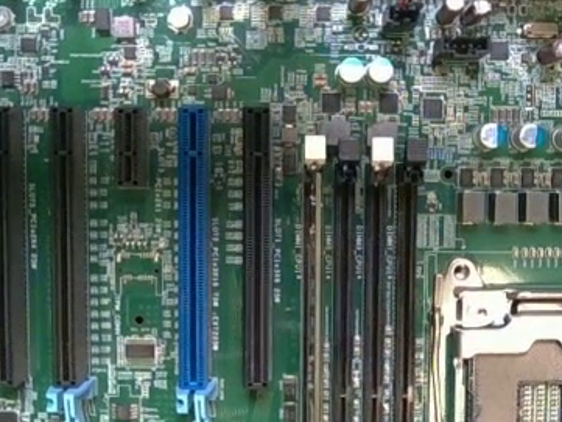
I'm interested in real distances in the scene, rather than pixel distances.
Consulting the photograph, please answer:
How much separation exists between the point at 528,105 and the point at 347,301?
0.09 m

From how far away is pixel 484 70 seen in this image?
0.20m

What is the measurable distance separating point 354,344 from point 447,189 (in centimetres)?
6.1

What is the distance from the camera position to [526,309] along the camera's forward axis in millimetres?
202

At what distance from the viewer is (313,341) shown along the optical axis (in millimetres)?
205

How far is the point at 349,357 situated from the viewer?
204 millimetres

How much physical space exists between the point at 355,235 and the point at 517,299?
0.190 ft

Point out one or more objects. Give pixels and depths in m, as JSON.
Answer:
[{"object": "open metal processor socket", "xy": [544, 397], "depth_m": 0.204}]

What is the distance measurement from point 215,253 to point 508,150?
0.10m

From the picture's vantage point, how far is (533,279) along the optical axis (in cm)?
20.4

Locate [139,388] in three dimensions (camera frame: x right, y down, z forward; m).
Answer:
(-0.048, 0.060, 0.207)

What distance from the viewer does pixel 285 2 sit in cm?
20.3

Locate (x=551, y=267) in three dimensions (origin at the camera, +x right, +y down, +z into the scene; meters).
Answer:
(0.091, 0.019, 0.204)

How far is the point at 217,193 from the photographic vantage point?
0.672ft

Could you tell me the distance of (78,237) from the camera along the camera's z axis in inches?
8.00
